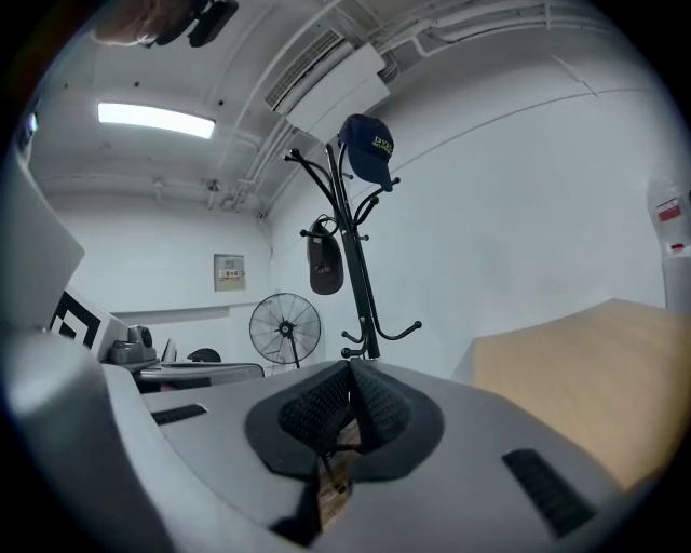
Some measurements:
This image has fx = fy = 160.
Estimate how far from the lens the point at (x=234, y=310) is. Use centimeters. 230.5 cm.
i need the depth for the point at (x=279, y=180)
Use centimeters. 246.4 cm.
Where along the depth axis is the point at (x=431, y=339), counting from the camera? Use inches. 43.6 in.
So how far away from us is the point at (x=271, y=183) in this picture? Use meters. 2.460 m.
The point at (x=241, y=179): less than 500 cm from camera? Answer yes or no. Yes.
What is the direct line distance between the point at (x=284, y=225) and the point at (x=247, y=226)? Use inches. 34.1 in.
